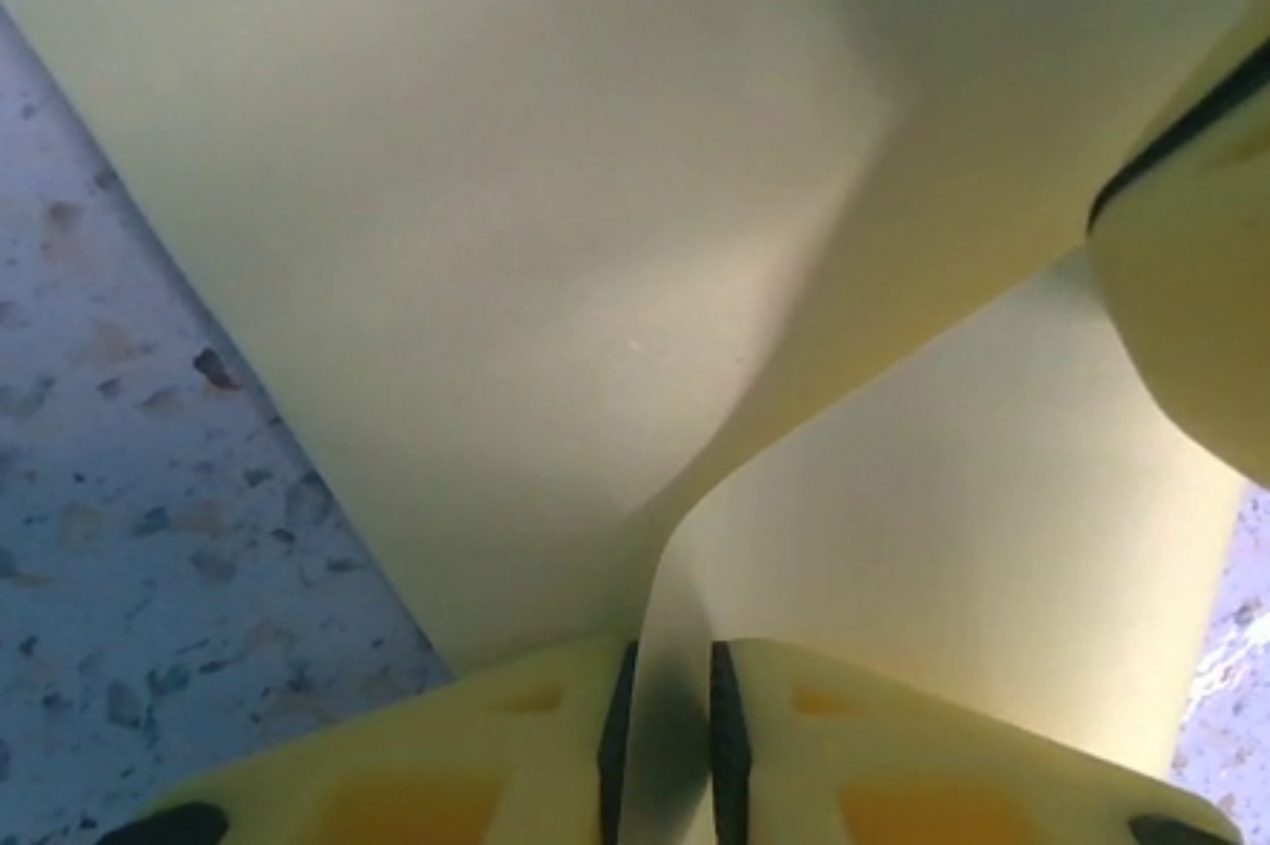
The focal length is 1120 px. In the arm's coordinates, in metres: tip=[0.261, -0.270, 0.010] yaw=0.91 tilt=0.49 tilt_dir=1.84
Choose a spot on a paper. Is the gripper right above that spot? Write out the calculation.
Paper: pixel (604, 24)
Spot straight below the gripper: (675, 691)
Error right in the picture ≈ -0.005 m
Error up in the picture ≈ 0.054 m
Picture right, in the arm's axes = (cos(yaw), sin(yaw)) = (cos(0.91), sin(0.91)) = (0.614, 0.790)
Picture up, in the arm's axes = (-sin(yaw), cos(yaw)) = (-0.790, 0.614)
Move = error right × picture right + error up × picture up = -0.005 × (0.614, 0.790) + 0.054 × (-0.790, 0.614) = (-0.046, 0.029) m
Target = tip + move = (0.261, -0.270) + (-0.046, 0.029) = (0.215, -0.241) m
Length of the move = √((-0.046)² + 0.029²) = 0.054 m
Lined up (within 0.02 m)? 0.054 ≥ 0.02, so no
